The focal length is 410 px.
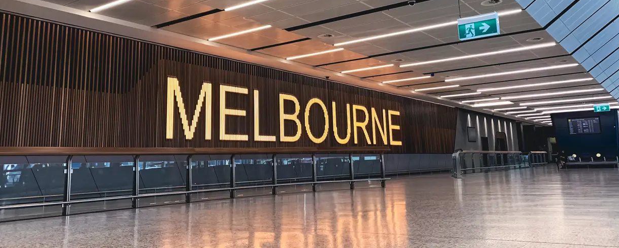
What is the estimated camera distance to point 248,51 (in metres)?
11.8

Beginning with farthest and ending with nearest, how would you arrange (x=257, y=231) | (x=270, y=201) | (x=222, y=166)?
(x=222, y=166) > (x=270, y=201) > (x=257, y=231)

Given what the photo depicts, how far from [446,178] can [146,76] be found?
1019 centimetres

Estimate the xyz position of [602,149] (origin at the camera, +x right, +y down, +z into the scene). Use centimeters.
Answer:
(1466, 127, 2053)

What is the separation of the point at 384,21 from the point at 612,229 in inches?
281

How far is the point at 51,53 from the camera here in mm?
8706

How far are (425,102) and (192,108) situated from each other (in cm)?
1461

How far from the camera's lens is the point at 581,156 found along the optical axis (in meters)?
21.0

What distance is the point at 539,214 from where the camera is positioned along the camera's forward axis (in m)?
3.83

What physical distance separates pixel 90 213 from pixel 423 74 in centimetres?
1253

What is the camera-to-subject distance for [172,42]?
34.4ft

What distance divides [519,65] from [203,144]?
10.8 m

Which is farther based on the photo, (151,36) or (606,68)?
(606,68)

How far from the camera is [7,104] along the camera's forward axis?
7949 millimetres

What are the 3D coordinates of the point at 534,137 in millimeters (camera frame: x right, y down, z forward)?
(22176, 1304, 40517)

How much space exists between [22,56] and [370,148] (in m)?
7.58

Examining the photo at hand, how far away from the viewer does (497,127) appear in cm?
3080

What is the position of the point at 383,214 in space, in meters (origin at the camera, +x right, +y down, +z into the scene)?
(0.77, 0.94, 4.29)

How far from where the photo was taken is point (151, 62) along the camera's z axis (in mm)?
10405

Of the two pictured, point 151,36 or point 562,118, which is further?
point 562,118

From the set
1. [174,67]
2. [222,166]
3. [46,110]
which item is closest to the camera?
[46,110]

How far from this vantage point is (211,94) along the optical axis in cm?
1154
